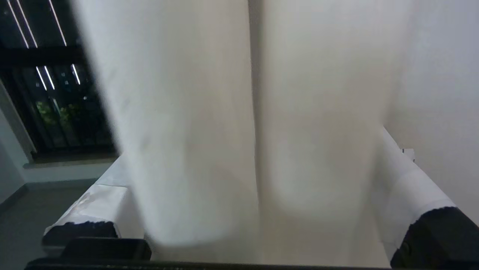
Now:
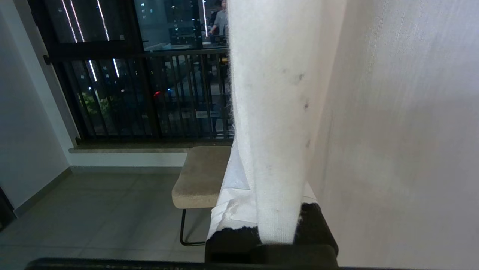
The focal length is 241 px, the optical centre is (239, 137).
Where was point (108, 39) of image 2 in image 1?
[66, 45]
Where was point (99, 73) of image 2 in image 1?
[55, 80]
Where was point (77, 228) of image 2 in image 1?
[37, 250]
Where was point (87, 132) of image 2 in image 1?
[45, 145]
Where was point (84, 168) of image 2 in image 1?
[43, 184]
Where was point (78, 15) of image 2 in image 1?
[28, 19]
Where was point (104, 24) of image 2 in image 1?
[59, 27]
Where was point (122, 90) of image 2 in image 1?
[84, 98]
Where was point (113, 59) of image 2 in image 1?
[73, 65]
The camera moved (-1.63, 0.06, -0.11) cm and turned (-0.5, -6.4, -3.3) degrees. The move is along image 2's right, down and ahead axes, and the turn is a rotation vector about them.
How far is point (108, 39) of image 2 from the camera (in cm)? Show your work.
Match in image 1: (66, 45)
Lens distortion: small
Without the rotation = (66, 45) rotated by (0.5, 6.4, 3.3) degrees = (109, 40)
Disparity in x = 109 − 108 = 1 px, too small to triangulate
Depth by eye ≈ 191.2 cm
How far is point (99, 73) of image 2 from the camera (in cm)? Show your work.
Match in image 1: (55, 80)
Lens distortion: small
Without the rotation = (55, 80) rotated by (0.5, 6.4, 3.3) degrees = (97, 73)
Disparity in x = 97 − 99 = -2 px, too small to triangulate
Depth by eye ≈ 202.8 cm
